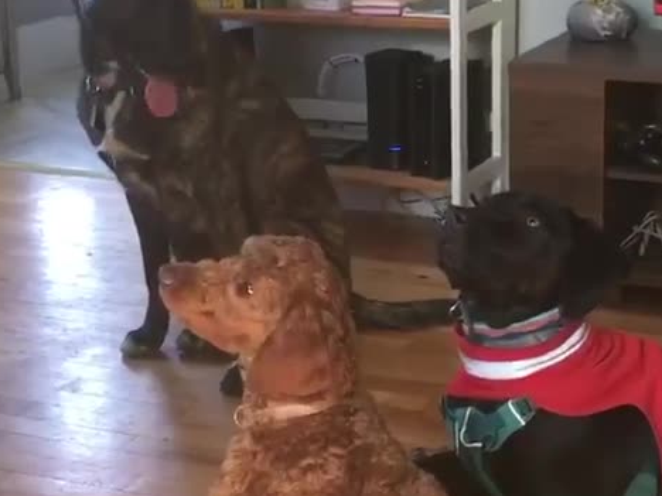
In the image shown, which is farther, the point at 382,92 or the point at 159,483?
the point at 382,92

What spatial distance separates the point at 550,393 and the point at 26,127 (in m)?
3.66

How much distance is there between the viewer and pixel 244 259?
1906 millimetres

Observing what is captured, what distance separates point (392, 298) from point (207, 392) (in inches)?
27.2

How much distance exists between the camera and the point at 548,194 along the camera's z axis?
343cm

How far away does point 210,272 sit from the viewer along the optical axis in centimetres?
190

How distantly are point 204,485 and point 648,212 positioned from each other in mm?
1582

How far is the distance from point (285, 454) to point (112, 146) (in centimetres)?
133

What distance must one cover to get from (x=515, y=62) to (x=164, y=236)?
92 centimetres

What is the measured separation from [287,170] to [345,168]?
719 millimetres

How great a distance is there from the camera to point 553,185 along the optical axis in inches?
135

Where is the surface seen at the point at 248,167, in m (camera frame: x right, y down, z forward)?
(-0.18, -0.18, 3.18)

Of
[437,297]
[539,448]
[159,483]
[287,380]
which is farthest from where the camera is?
[437,297]

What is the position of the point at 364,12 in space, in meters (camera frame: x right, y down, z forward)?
(0.09, -0.62, 3.77)

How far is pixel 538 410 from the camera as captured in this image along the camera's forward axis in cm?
218

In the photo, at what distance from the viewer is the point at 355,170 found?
3.90m

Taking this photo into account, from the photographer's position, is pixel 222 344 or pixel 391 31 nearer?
pixel 222 344

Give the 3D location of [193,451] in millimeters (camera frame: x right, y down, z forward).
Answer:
(-264, 390, 2744)

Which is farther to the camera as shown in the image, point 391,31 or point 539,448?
point 391,31

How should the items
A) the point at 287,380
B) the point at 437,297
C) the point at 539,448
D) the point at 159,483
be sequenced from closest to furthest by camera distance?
the point at 287,380 → the point at 539,448 → the point at 159,483 → the point at 437,297

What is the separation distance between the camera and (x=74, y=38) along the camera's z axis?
259 inches

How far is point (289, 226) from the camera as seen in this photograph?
321cm

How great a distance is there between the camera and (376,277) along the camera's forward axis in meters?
3.73
